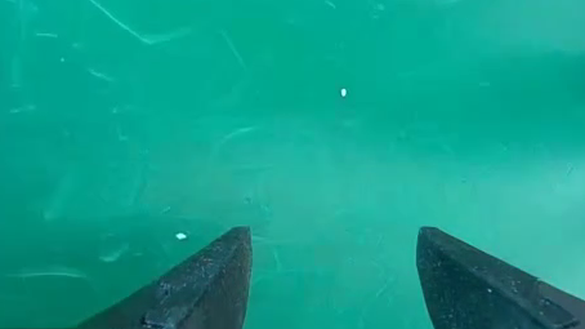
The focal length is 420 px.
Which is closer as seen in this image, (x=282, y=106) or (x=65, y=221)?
(x=65, y=221)

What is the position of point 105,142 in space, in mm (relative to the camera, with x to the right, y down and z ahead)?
(-60, -7, 135)

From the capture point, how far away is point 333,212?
0.185 m

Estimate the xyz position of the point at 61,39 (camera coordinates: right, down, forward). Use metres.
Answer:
(-0.072, -0.039, 0.130)

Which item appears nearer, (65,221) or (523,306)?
(523,306)

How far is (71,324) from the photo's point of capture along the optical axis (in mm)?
124

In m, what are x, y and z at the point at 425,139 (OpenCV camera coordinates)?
(0.072, -0.013, 0.226)

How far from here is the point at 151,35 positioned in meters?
0.147

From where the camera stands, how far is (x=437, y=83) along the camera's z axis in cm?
23.6

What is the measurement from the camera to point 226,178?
0.516 feet

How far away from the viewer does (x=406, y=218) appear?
0.692 ft

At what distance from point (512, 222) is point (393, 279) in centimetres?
11.5

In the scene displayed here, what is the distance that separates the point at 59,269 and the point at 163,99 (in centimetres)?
6.3

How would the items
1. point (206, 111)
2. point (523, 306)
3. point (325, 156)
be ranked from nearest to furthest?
point (523, 306) < point (206, 111) < point (325, 156)

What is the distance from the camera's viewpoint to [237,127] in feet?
0.533

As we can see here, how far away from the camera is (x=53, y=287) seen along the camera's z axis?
0.122 metres

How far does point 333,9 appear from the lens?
0.644 feet

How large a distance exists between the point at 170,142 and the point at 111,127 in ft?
0.065

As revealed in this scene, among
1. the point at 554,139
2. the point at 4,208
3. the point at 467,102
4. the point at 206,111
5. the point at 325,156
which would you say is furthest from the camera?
the point at 554,139

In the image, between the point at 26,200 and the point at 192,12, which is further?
the point at 192,12

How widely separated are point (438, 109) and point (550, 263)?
0.153 m

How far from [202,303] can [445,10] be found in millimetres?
238

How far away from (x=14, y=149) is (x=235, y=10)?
0.093 m
